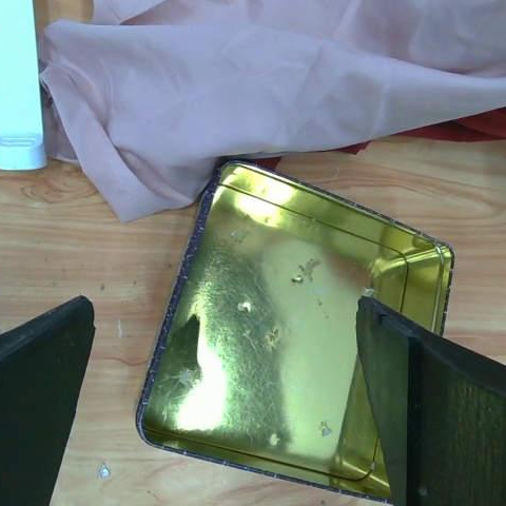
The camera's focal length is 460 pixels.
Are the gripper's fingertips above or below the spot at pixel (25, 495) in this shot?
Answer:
The gripper's fingertips appear above the spot at pixel (25, 495) in the shot.
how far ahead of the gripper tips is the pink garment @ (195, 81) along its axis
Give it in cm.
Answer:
14.7 cm.
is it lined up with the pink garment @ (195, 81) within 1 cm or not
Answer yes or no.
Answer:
No.
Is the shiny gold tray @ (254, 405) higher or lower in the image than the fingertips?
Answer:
In the image, the shiny gold tray @ (254, 405) appears lower than the fingertips.
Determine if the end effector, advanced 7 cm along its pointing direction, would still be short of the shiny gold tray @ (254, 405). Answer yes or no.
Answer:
No.
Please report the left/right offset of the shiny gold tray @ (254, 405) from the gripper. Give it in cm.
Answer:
Approximately 1.4 cm to the right.
